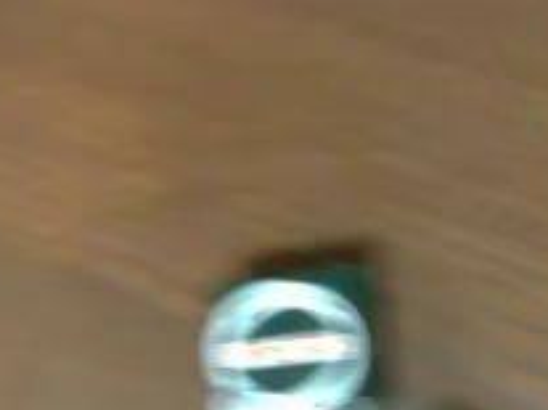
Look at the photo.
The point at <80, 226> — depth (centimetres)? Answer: about 42.4 centimeters
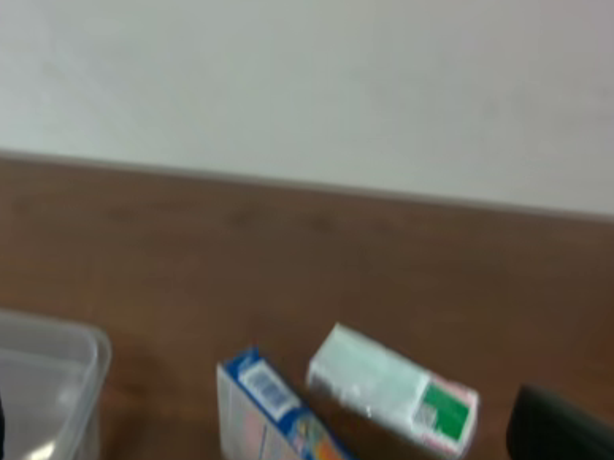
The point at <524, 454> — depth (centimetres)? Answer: about 9.4 centimeters
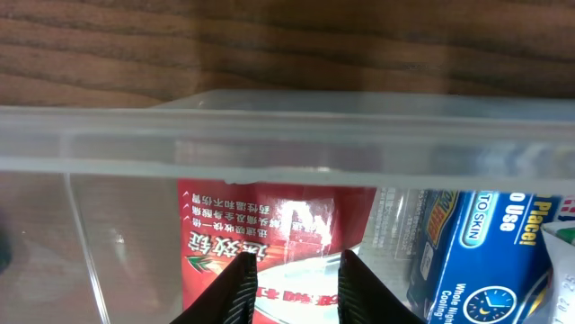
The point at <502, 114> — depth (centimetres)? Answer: about 11.6 centimeters
